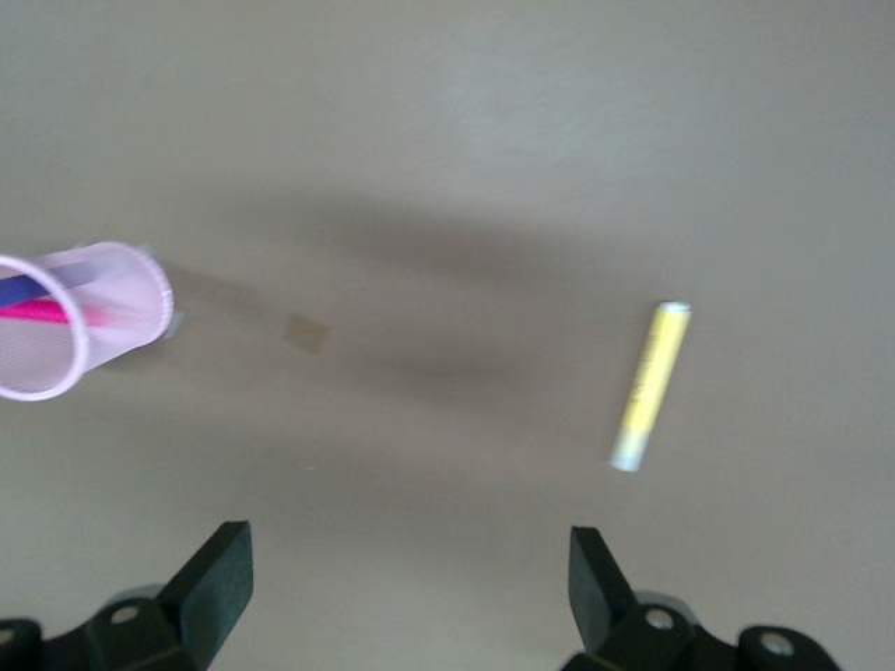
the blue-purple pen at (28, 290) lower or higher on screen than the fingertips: higher
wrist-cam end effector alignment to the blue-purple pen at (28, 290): left by 24.3 cm, up by 6.9 cm
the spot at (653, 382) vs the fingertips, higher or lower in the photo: higher
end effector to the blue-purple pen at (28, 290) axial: 17.1 cm
